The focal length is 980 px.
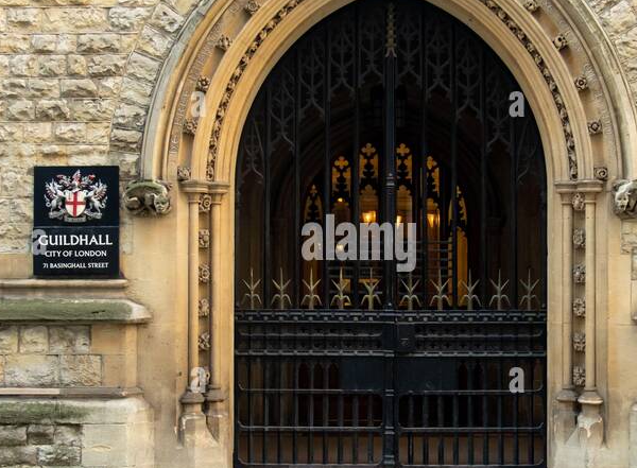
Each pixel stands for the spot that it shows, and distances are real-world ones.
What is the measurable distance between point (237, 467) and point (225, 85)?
3519 mm

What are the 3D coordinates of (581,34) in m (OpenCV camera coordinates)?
(2.30, -1.74, 8.61)

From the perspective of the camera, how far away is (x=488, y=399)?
30.9 ft

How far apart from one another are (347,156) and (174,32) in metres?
5.13

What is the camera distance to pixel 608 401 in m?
8.44

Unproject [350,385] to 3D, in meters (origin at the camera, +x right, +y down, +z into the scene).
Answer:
(0.30, 1.42, 9.07)

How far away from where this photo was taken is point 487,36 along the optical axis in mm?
9108

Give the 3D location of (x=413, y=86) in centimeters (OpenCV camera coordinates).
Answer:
(93, -143, 961)

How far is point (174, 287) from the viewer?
8.63 metres

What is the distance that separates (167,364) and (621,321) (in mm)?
4002

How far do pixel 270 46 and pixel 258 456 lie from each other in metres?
3.86

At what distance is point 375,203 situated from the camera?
12.5 metres

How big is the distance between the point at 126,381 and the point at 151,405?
1.07 feet

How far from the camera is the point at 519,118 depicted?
9.38 m

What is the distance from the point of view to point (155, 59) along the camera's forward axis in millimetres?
8649

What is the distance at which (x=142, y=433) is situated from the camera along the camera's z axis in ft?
27.7

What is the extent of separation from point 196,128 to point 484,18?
279 centimetres

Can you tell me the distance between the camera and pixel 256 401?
9.55 meters
